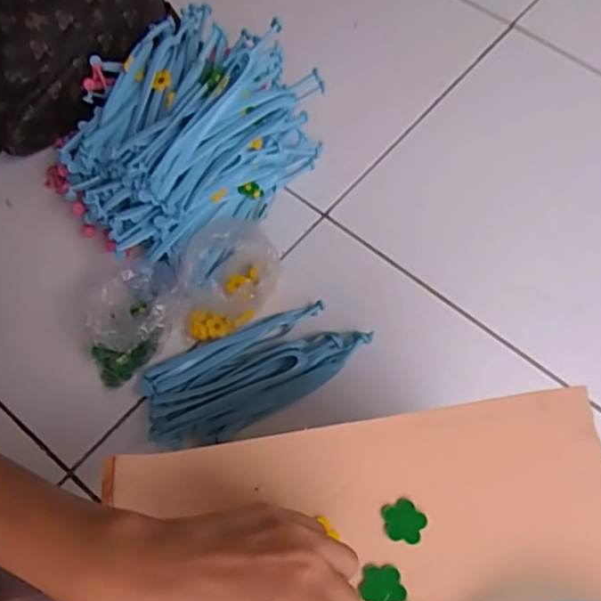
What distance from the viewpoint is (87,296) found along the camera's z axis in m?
0.593

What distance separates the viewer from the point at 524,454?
33.9cm

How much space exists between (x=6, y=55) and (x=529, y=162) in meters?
0.593

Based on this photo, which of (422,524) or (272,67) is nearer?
(422,524)

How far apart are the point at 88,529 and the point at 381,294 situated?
0.475 metres

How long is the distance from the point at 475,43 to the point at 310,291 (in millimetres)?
413

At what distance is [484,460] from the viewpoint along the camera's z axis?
33.8 cm

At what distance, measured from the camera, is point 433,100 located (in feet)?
2.581

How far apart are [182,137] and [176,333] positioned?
0.194 m

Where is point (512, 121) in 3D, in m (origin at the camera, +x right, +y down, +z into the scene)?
(0.255, -0.213, 0.777)

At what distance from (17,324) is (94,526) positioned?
0.599 meters

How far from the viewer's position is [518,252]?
0.719m

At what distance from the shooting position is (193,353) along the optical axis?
61.3 cm

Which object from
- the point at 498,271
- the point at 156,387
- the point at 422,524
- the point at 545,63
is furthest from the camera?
the point at 545,63

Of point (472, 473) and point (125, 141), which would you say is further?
point (125, 141)

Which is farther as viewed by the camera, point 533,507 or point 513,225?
point 513,225

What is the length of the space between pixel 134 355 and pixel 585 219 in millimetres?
531

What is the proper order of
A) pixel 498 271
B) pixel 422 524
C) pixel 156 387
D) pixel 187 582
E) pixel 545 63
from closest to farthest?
pixel 187 582 < pixel 422 524 < pixel 156 387 < pixel 498 271 < pixel 545 63

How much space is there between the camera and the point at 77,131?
2.092 ft

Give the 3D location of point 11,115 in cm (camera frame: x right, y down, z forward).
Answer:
(-31.0, -19.5, 64.3)

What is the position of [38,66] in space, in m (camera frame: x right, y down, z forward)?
(-0.273, -0.241, 0.633)

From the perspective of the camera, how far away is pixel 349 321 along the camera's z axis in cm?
66.4

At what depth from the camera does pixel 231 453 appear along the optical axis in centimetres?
33.5
